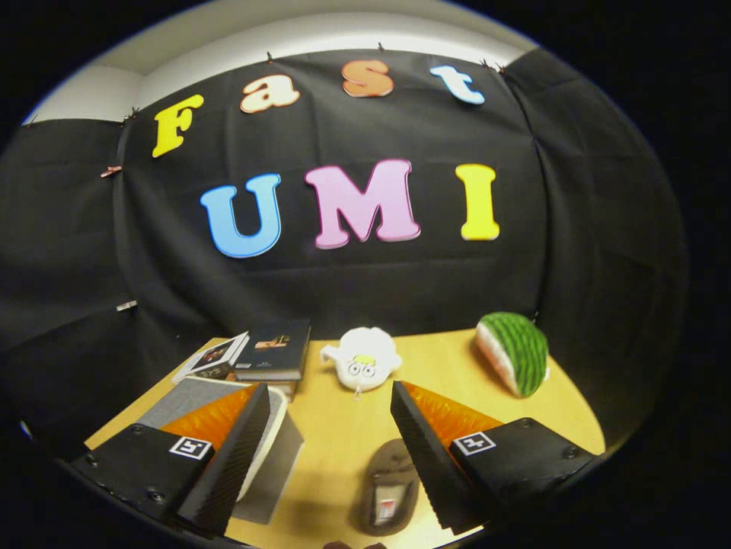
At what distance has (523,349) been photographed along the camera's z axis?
43.7cm

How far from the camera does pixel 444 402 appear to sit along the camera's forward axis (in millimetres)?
112

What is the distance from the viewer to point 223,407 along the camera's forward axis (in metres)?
0.10

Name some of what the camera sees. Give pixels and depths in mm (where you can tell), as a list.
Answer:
- grey storage box [273, 466]
- yellow table [327, 435]: 383 mm

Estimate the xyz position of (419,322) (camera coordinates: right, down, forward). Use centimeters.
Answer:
(20.2, 19.9, 89.7)

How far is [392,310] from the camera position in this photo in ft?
2.89

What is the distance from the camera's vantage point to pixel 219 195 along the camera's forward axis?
0.74 m

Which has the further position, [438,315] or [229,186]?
[438,315]

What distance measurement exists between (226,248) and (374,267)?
0.54 metres

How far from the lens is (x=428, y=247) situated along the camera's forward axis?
0.83 meters

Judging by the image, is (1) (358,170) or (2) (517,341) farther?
(1) (358,170)

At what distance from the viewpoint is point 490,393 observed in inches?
17.67

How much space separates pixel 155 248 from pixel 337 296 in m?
0.78

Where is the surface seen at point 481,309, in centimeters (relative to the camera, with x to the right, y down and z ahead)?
(46.0, 15.2, 90.1)

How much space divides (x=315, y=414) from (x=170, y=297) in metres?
0.84

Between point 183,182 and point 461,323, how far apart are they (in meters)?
1.25

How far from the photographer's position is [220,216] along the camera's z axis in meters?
0.77

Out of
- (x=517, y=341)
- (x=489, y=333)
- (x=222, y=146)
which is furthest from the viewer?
(x=222, y=146)
